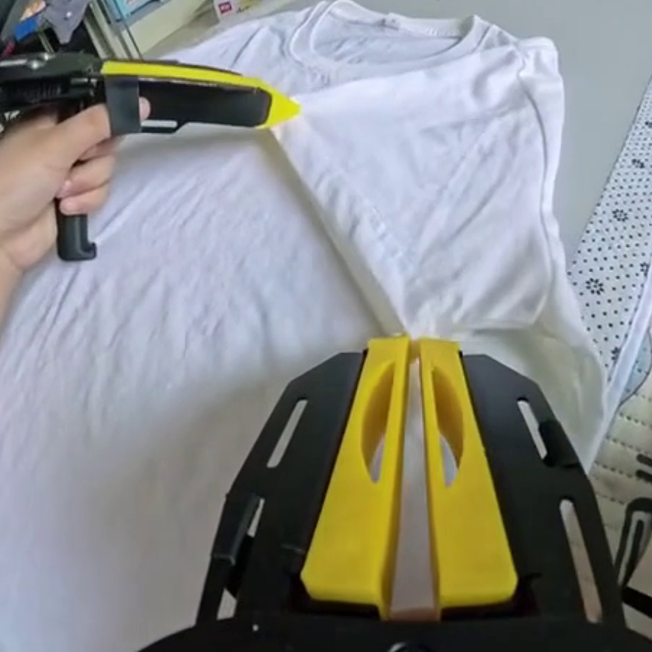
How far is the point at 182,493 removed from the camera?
196 millimetres

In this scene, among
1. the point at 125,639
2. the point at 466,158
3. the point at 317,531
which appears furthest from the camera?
the point at 466,158

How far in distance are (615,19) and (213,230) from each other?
574mm

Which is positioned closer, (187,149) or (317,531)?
(317,531)

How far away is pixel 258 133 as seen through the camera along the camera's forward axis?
319 millimetres

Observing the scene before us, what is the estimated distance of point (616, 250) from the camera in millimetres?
210

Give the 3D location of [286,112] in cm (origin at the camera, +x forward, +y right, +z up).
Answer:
(28.6, -3.5, 15.9)

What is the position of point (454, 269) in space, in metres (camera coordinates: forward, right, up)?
(0.219, 0.071, 0.033)

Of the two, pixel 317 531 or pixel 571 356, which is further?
pixel 571 356

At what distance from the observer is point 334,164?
11.02 inches

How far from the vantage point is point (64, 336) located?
0.862ft

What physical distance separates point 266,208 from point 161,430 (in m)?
0.155

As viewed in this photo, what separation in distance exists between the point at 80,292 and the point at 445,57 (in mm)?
369

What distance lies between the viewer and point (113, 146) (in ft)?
0.858

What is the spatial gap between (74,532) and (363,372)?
0.697 feet

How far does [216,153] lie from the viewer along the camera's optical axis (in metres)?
0.318

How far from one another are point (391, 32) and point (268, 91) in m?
0.216

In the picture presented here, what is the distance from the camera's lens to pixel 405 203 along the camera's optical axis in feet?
0.817

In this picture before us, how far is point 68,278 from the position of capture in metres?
0.289

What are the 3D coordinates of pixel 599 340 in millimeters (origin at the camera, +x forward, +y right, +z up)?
(187, 148, -6)

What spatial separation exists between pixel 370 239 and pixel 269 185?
9.3 cm

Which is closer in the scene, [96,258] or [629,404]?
[629,404]

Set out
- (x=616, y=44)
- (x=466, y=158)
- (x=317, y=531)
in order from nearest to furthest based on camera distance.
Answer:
1. (x=317, y=531)
2. (x=466, y=158)
3. (x=616, y=44)
